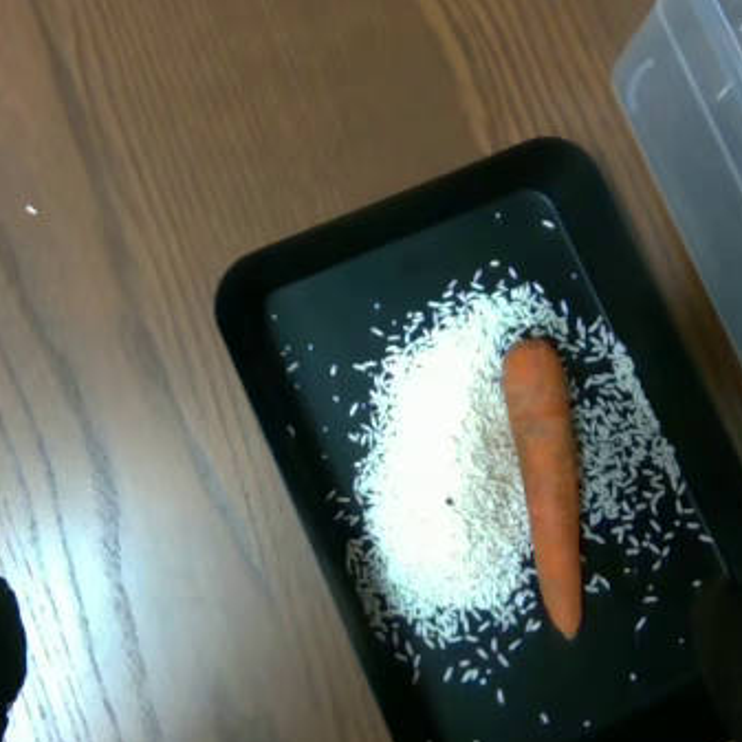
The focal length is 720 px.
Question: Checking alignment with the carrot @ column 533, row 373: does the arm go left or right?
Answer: Right

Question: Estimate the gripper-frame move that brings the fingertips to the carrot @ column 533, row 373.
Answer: Right: 8.2 cm, then down: 7.7 cm, then forward: 22.0 cm

